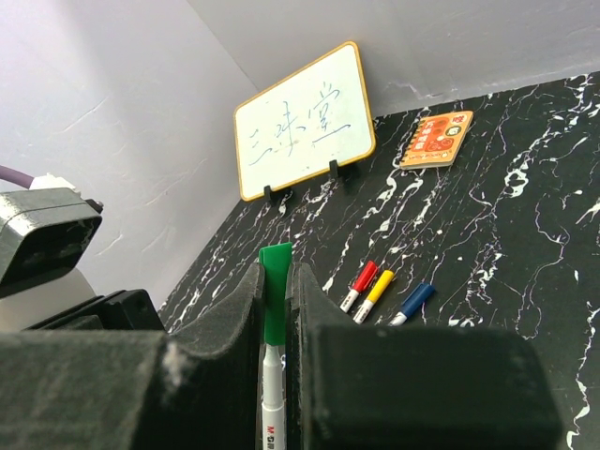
Please compare the surface at (x=182, y=131) and the surface at (x=392, y=179) and say which is nearer to the camera.
Answer:
the surface at (x=392, y=179)
Could you check which is nearer to the camera, the surface at (x=228, y=427) or the surface at (x=43, y=229)?
Answer:
the surface at (x=228, y=427)
The surface at (x=39, y=277) or the surface at (x=144, y=251), farther from camera?
Answer:
the surface at (x=144, y=251)
